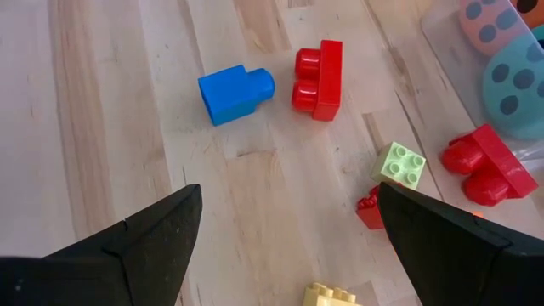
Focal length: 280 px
In a left-to-right scan of the image, is the lime green block at (399, 166) met before or after the midpoint?
=> After.
To slide the blue block at (235, 89) until it touches the red block at (318, 66), which way, right or left, must the blue block at (235, 89) be pushed as seen in the image?
=> Right.
From the camera's view, can you rule out the lime green block at (399, 166) being to the right of the blue block at (235, 89)?
=> No.
